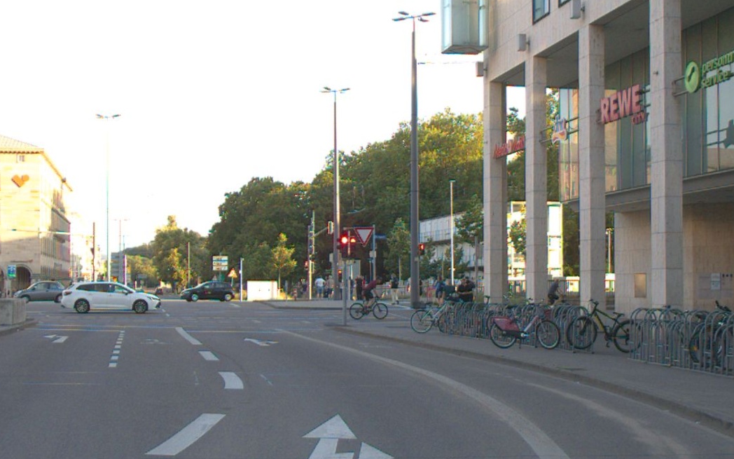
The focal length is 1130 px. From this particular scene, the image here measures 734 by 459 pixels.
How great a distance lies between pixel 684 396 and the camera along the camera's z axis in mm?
13706

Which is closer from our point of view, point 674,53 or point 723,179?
point 674,53

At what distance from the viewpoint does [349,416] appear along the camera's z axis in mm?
11874

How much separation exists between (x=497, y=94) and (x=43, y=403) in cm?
3467

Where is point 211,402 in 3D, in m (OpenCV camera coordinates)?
(-1.80, 1.91, 13.01)

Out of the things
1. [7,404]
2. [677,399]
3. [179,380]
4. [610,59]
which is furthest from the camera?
[610,59]

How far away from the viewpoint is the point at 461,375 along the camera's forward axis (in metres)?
18.1

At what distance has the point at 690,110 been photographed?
3585cm

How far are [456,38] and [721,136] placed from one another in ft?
44.3

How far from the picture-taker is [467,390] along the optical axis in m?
15.3

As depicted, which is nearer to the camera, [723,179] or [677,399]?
[677,399]

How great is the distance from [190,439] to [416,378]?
7.83 m

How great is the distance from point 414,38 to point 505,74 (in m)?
16.8

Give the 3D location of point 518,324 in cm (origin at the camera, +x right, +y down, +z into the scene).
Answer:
(353, 211, 2638)

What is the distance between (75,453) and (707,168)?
2886 cm

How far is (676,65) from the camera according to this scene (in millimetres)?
30349

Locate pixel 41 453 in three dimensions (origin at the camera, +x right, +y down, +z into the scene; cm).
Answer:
(-261, 171, 899)

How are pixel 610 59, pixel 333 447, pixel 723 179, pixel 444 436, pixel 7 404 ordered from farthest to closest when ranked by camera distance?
pixel 610 59 > pixel 723 179 > pixel 7 404 > pixel 444 436 > pixel 333 447

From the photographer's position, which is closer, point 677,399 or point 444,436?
point 444,436

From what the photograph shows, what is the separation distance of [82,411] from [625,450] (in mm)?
5727

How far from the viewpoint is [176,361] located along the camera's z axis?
20.0 m

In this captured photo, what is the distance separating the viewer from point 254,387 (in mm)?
15149

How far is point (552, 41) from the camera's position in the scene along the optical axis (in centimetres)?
3849
